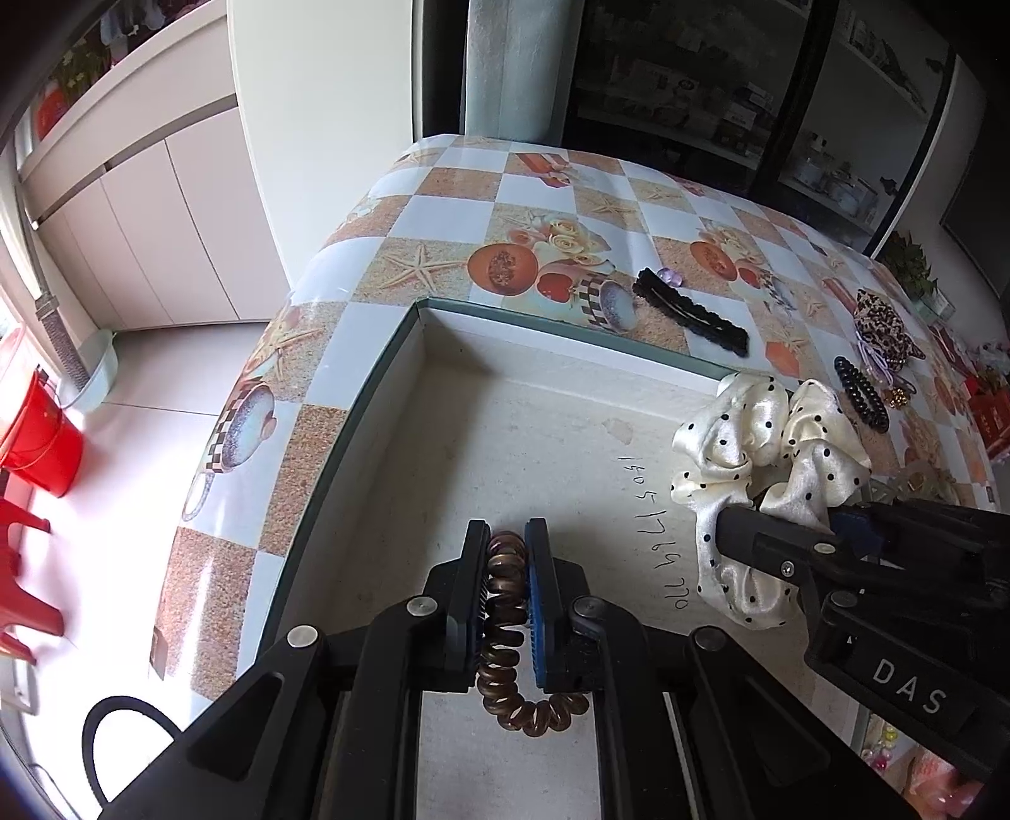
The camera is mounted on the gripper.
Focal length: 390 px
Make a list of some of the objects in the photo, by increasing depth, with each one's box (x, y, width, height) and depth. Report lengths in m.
- shallow white box: [264, 306, 591, 514]; 0.155 m
- black hair clip: [633, 268, 116, 90]; 0.208 m

